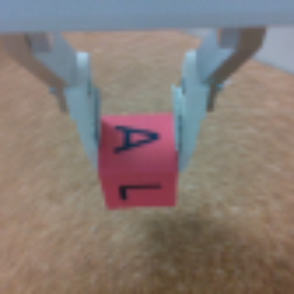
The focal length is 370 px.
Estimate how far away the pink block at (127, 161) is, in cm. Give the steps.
Physical size ≈ 3.6 cm
Opposite edges: (98, 163), (175, 158)
Apparent size = √((175 - 98)² + (163 - 158)²) = 77 px
Depth = focal length · physical size / apparent size = 370 · 3.6 / 77 = 17.3 cm
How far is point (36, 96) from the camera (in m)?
0.34
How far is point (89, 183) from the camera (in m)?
0.27
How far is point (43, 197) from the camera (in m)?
0.26
